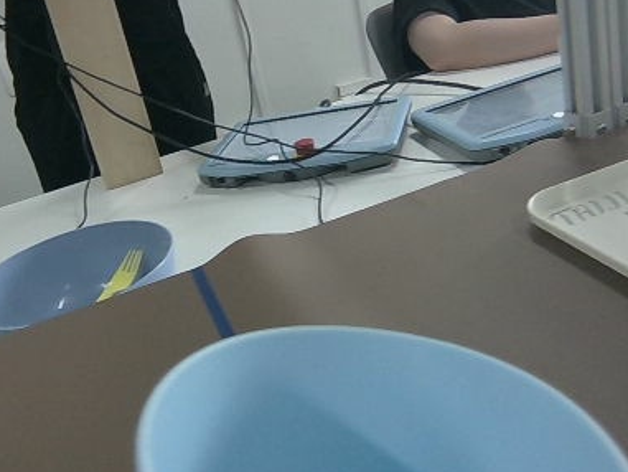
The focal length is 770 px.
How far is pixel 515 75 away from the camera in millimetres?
1244

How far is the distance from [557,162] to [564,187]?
73 mm

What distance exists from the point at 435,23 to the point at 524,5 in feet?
0.705

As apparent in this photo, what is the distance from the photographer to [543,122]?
961 millimetres

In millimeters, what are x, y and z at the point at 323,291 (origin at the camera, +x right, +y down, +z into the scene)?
(7, 40, 562)

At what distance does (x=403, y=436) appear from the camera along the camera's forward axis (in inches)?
7.11

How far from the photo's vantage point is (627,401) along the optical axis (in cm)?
40.1

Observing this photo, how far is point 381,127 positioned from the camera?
1.091 metres

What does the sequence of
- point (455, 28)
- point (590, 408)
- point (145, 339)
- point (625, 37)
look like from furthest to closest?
point (455, 28), point (625, 37), point (145, 339), point (590, 408)

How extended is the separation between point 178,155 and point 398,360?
1.124 meters

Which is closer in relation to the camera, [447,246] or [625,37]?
[447,246]

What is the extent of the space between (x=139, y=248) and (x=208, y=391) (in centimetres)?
63.9

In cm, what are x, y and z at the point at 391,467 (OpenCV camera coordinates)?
(1.8, 5.3, 18.1)

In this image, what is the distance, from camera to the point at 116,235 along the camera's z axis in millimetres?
790

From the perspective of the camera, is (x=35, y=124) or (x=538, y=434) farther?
(x=35, y=124)

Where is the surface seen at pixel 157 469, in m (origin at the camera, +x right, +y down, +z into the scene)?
(-0.030, 0.044, 0.148)

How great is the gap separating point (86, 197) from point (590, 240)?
2.744 feet

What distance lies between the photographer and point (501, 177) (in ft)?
2.197

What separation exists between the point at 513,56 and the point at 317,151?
49.9 centimetres

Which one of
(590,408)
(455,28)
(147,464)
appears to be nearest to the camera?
(147,464)

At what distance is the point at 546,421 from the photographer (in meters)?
0.158

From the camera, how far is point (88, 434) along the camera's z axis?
1.535 ft

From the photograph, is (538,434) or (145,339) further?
(145,339)
